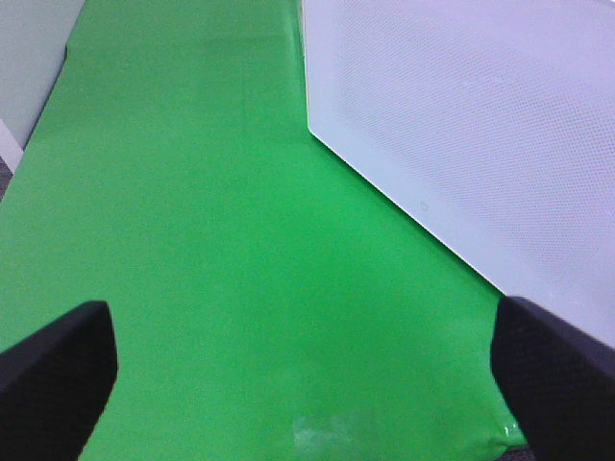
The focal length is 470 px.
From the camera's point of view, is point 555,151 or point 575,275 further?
point 575,275

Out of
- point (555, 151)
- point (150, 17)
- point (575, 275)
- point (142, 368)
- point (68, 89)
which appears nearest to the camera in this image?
point (555, 151)

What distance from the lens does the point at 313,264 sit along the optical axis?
44.6 centimetres

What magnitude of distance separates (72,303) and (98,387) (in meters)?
0.359

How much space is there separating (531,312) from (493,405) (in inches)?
11.40

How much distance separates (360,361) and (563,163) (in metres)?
0.207

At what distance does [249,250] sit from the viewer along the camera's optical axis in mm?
461

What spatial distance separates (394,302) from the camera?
41.6 cm

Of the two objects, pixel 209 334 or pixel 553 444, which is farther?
pixel 209 334

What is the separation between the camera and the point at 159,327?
409 millimetres

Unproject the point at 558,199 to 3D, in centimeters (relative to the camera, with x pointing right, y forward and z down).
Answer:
(16.7, 31.6, -0.7)

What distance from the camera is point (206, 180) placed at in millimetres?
532

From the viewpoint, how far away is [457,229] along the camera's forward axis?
16.53 inches

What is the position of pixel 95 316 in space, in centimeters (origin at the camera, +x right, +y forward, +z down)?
(-4.8, 11.0, 2.4)

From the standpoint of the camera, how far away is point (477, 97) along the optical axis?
333mm

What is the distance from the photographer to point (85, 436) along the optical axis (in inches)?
4.18

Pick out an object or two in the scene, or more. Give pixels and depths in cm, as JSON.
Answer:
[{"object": "microwave door", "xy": [480, 116], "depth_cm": 33.9}]

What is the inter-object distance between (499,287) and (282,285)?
0.617 feet
